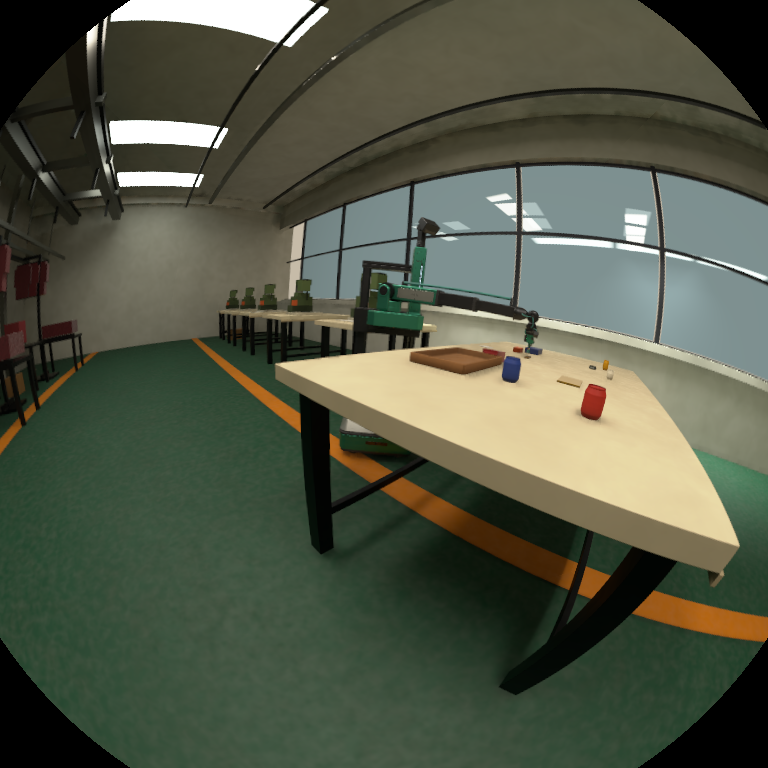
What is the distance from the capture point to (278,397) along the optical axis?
8.957 ft

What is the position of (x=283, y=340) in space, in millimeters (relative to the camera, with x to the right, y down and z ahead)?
(-1388, -601, 3631)

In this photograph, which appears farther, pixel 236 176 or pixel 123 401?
pixel 236 176

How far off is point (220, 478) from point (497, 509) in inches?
61.64

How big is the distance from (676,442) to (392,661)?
0.98 metres

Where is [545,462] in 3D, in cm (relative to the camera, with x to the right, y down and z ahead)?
(23.2, 11.3, 34.1)

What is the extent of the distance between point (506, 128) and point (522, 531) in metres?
4.95

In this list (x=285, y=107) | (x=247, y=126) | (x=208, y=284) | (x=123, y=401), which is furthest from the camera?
(x=208, y=284)

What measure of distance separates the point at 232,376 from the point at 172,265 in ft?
17.97

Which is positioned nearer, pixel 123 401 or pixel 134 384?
pixel 123 401

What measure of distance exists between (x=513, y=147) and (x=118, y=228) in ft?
29.54

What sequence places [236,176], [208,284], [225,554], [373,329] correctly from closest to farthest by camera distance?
[225,554]
[373,329]
[236,176]
[208,284]

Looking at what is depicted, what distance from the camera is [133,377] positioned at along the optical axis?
289.8 cm

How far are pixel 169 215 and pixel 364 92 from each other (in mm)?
6264

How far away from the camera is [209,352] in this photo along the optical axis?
15.600ft

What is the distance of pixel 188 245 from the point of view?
18.850 feet

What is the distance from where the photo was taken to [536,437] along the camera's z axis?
42.1 centimetres

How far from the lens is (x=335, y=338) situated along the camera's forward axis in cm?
616.5

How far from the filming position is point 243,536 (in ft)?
3.26

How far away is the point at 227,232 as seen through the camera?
6.45m

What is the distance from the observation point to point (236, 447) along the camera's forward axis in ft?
5.60

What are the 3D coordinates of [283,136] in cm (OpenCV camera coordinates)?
(-183.0, -450.7, 338.5)

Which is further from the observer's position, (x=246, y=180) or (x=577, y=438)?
(x=246, y=180)
